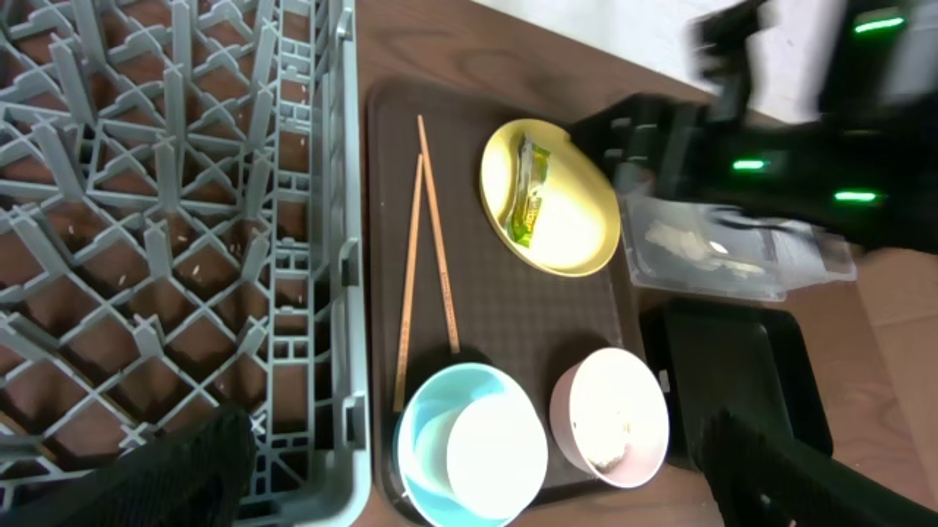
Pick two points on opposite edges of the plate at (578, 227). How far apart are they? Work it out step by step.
Real span ≈ 18.4 cm
Edges: (491, 137), (604, 266)
Apparent span = √((604 - 491)² + (266 - 137)²) = 171 px
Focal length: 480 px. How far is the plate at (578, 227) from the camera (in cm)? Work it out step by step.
Distance from the camera = focal length × real span / apparent span = 480 × 18.4 / 171 = 51.6 cm
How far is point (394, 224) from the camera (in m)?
0.43
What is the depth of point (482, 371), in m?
0.37
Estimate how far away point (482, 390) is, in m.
0.37
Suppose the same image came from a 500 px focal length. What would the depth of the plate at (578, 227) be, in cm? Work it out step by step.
Distance from the camera = focal length × real span / apparent span = 500 × 18.4 / 171 = 53.8 cm
